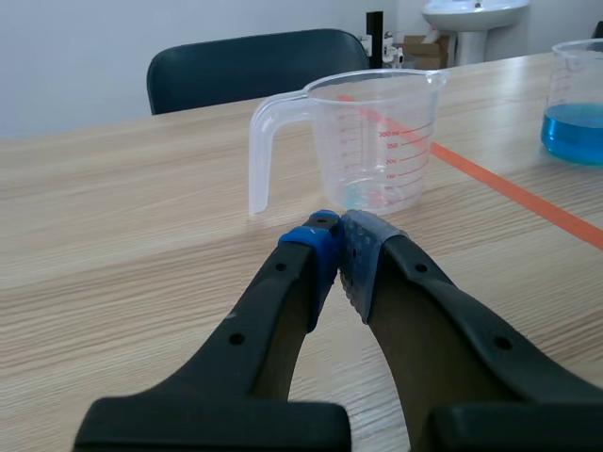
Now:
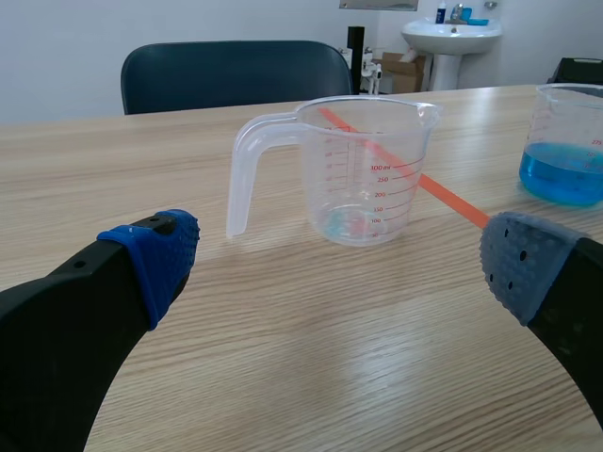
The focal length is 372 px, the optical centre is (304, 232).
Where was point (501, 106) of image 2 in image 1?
[528, 75]
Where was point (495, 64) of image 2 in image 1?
[524, 36]
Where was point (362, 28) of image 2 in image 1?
[380, 13]
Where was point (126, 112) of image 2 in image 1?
[153, 113]
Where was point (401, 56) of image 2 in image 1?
[424, 38]
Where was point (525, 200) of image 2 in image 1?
[547, 163]
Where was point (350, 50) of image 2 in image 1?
[370, 36]
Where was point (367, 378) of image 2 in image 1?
hidden
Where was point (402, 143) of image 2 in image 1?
[410, 108]
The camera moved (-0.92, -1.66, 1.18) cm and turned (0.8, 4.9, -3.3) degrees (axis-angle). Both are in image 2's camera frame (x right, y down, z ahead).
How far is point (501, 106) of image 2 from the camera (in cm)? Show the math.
Match in image 1: (528, 75)
Lens distortion: small
Without the rotation = (528, 75) rotated by (-0.8, -4.9, 3.3) degrees = (494, 100)
Parallax in x = 494 − 501 = -7 px, too small to triangulate
Estimated depth ≈ 61.3 cm
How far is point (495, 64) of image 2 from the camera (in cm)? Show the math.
Match in image 1: (524, 36)
Lens distortion: small
Without the rotation = (524, 36) rotated by (-0.8, -4.9, 3.3) degrees = (492, 63)
Parallax in x = 492 − 495 = -3 px, too small to triangulate
Estimated depth ≈ 213.4 cm
